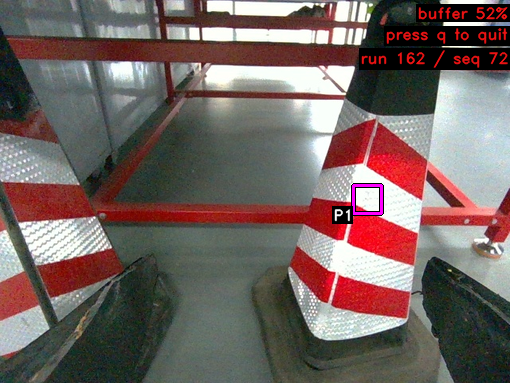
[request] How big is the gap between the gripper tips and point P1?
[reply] About 0.419 meters
